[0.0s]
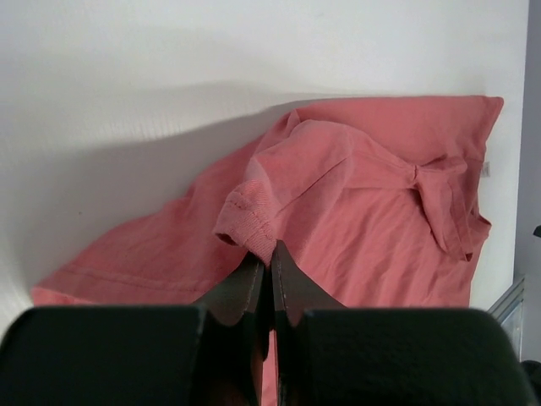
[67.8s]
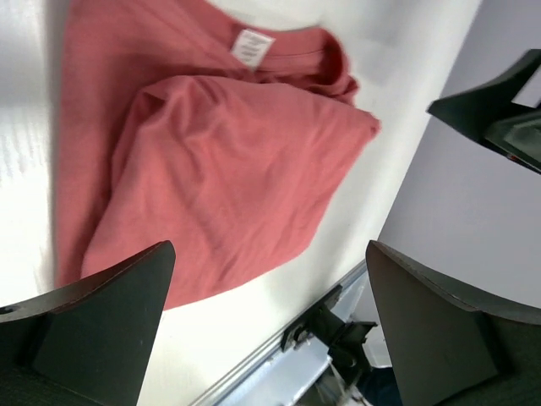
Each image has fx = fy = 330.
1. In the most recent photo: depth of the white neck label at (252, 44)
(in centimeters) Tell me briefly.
Around 22 cm.
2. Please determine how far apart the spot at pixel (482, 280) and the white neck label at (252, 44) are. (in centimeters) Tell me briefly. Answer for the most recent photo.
approx 78 cm
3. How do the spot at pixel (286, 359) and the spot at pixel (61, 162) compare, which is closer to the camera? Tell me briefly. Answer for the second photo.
The spot at pixel (61, 162) is closest.
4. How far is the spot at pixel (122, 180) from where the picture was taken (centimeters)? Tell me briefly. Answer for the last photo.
Its depth is about 19 cm.
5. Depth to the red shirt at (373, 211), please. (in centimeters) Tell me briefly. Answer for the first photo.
Approximately 40 cm.
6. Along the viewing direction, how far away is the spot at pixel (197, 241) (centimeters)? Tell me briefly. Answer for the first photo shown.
Somewhere near 22 cm.
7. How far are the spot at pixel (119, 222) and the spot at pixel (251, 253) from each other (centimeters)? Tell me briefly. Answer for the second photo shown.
I get 11 cm.
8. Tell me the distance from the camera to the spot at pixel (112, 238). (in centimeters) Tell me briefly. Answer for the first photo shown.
Roughly 23 cm.
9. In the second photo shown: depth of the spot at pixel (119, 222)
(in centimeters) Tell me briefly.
Its depth is about 20 cm.
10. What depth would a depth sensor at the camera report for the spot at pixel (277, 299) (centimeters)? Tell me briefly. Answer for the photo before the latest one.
Depth: 8 cm.
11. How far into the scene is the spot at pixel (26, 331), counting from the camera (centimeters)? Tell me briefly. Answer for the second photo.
The camera is 6 cm from the spot at pixel (26, 331).
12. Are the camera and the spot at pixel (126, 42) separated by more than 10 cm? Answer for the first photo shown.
Yes.
